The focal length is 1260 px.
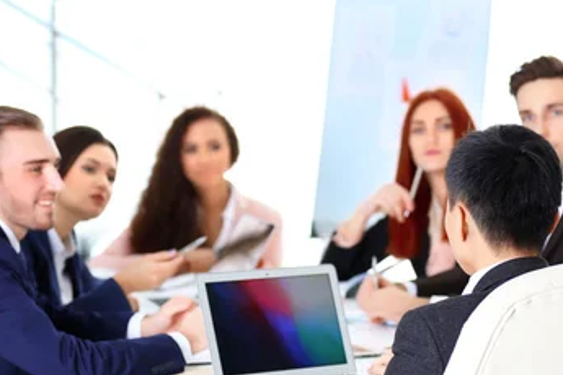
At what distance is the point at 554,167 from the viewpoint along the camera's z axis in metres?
1.81

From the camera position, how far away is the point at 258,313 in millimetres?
2559

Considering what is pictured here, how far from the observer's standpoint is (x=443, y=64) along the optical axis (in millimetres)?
5269

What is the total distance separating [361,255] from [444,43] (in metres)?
1.01

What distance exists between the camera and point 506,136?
1.81 metres

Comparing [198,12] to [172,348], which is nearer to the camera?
[172,348]

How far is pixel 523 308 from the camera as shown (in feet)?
4.95

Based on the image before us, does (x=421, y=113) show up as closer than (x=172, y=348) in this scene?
No

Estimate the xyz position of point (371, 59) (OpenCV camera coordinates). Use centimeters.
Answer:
(38, -54, 534)

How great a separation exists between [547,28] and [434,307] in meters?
5.55

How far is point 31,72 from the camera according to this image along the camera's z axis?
292 inches

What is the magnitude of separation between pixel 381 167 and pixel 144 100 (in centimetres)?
235

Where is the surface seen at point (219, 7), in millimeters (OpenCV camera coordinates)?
(-340, -990, 6955)

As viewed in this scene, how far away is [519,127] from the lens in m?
1.83

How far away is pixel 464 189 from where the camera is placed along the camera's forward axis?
5.87 feet

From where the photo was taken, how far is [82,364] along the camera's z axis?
95.5 inches

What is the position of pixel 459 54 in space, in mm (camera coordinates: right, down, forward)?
(744, -557, 5255)

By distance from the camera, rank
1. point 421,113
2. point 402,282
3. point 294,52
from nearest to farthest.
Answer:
point 402,282, point 421,113, point 294,52

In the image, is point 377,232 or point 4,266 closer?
point 4,266

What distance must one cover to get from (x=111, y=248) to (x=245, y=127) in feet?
6.78

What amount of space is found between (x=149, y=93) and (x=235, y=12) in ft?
2.33

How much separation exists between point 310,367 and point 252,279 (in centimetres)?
22

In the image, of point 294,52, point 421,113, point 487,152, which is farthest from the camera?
point 294,52
